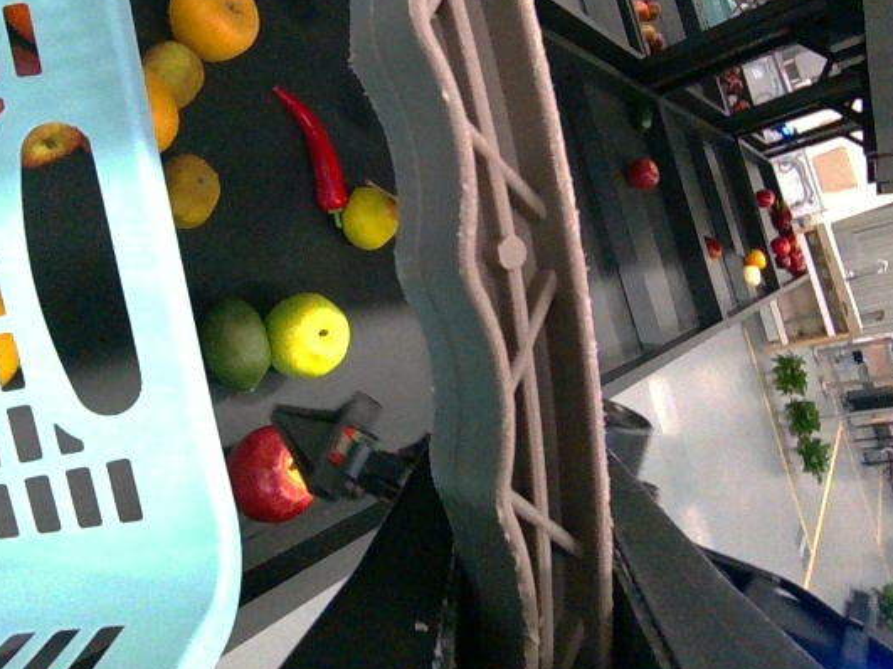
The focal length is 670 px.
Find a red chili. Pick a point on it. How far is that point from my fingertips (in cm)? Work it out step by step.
Where the fingertips would meet: at (505, 421), depth ≈ 10.2 cm
Red chili: at (315, 148), depth ≈ 71.3 cm
Forward = object depth − fingertip depth = 71.3 − 10.2 = 61.1 cm
Right of the fingertips ≈ -14.8 cm
Down from the fingertips ≈ -16.2 cm
Distance = √(forward² + right² + down²) = √(61.1² + (-14.8)² + (-16.2)²) = 64.9 cm
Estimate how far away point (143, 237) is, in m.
0.240
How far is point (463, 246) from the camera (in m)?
0.066
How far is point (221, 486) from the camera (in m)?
0.255
